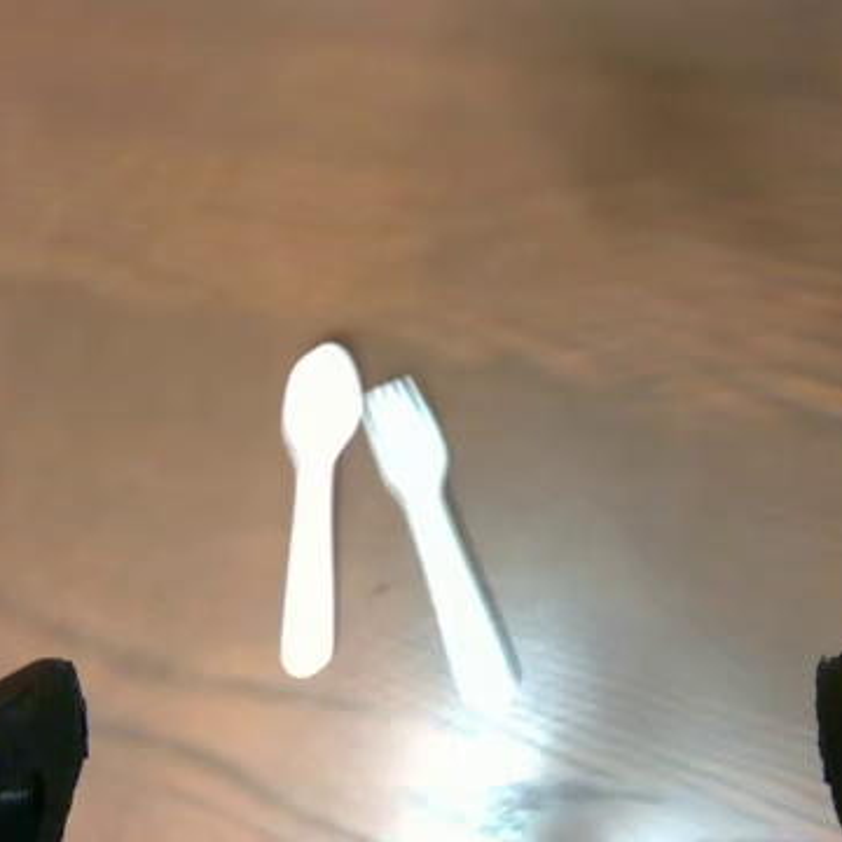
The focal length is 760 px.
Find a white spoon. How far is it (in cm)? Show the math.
Position in the image: (321, 396)
Edges: (320, 670), (323, 345)
Size in pixels = sqrt((323 - 320)^2 + (670 - 345)^2) = 325 px
True size: about 16.4 cm
Depth = focal length * true size / size in pixels = 760 * 16.4 / 325 = 38.4 cm
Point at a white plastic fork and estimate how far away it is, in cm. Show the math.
Position in the image: (405, 436)
Edges: (387, 385), (502, 709)
Size in pixels = sqrt((502 - 387)^2 + (709 - 385)^2) = 344 px
True size: about 16.6 cm
Depth = focal length * true size / size in pixels = 760 * 16.6 / 344 = 36.7 cm
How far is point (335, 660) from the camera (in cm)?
38.1
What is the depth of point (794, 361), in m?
0.34
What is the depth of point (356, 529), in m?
0.38
